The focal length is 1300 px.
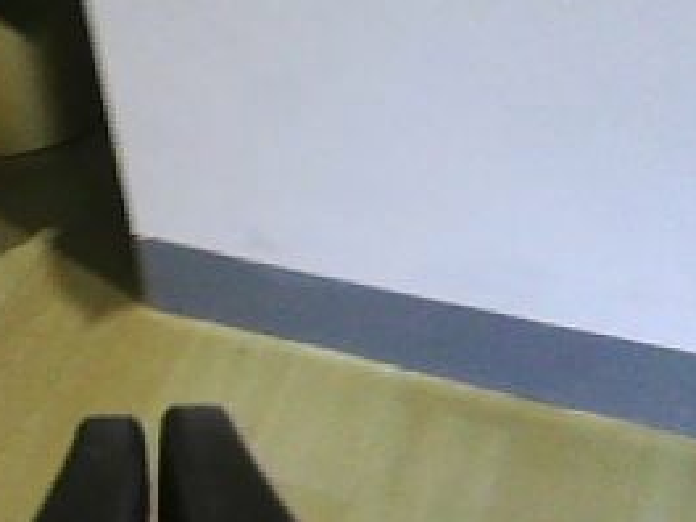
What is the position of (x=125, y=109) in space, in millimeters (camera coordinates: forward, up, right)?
(1338, 157, -229)

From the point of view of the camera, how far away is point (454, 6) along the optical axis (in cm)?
111.3

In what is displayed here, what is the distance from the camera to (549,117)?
1138mm

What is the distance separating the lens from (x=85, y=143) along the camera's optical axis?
5.894ft

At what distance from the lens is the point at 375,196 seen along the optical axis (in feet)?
4.25

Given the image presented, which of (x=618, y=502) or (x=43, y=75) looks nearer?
(x=618, y=502)

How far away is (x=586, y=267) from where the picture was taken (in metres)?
1.23

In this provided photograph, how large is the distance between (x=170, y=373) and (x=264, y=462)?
171 mm

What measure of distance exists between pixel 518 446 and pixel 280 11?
0.44 metres

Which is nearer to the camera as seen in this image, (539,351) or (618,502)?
(618,502)

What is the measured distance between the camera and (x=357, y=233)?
1337 mm

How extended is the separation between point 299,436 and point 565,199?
0.38m

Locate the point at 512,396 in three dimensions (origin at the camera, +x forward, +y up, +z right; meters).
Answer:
(1.072, -0.105, 0.127)

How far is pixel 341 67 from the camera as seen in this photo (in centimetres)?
120.3

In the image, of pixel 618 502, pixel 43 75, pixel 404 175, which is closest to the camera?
pixel 618 502

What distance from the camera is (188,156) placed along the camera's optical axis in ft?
4.46

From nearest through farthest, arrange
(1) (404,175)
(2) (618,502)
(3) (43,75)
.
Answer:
(2) (618,502) < (1) (404,175) < (3) (43,75)

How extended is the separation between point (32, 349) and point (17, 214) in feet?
0.88

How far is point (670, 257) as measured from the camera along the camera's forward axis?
3.926 ft

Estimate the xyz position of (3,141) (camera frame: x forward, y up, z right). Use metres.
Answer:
(1.765, 0.165, -0.474)

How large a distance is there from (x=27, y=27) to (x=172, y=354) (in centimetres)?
44.8

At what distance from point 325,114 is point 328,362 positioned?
0.32 meters

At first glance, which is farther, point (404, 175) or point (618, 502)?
point (404, 175)
